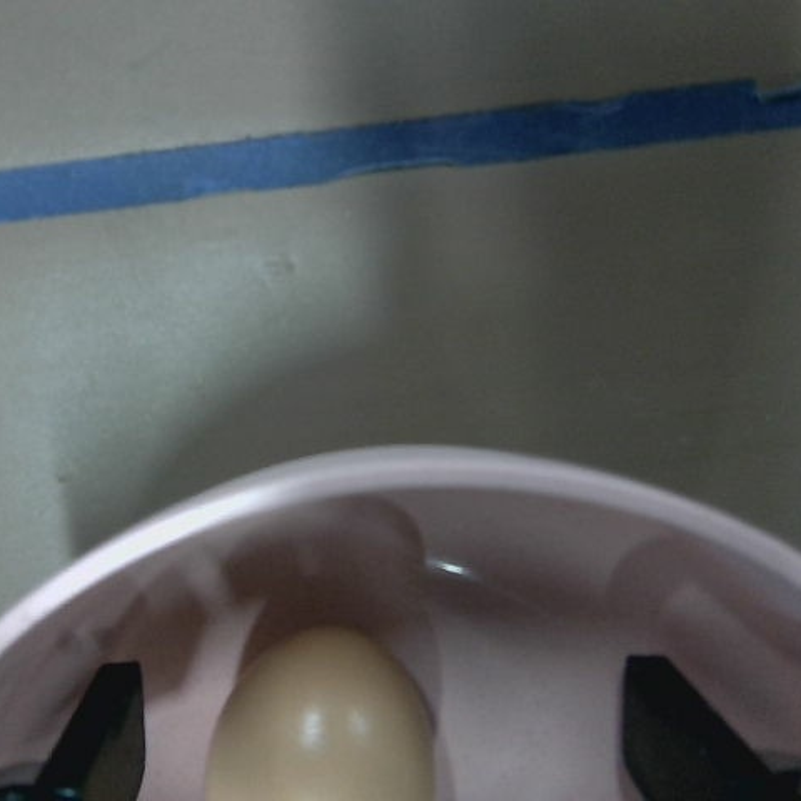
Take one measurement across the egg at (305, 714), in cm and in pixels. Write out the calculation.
Real span ≈ 3.8 cm
Edges: (222, 714), (428, 714)
Span in the image = 428 - 222 = 206 px
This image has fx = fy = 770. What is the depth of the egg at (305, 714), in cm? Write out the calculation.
Depth = focal length × real span / span in the image = 770 × 3.8 / 206 = 14.2 cm
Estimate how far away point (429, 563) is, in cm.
15.6
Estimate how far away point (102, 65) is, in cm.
14.6
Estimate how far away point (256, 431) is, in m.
0.16
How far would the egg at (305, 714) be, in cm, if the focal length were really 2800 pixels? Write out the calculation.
Depth = focal length × real span / span in the image = 2800 × 3.8 / 206 = 51.7 cm
